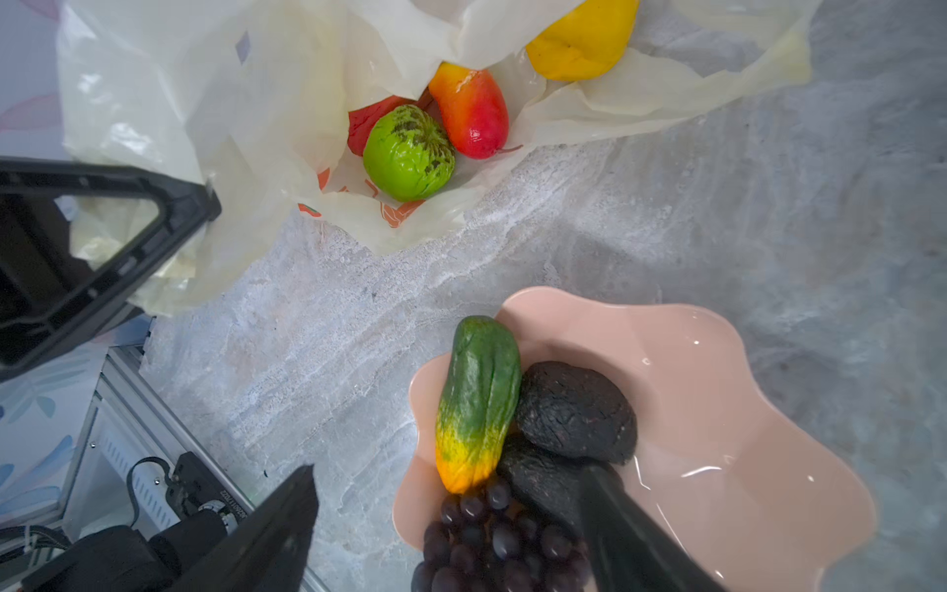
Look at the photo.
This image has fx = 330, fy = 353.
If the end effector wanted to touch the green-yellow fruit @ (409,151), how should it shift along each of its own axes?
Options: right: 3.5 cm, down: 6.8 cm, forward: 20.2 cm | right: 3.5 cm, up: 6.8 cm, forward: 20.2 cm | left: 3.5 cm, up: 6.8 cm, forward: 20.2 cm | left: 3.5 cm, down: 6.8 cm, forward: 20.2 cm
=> left: 3.5 cm, up: 6.8 cm, forward: 20.2 cm
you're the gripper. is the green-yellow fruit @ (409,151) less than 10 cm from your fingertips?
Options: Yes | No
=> No
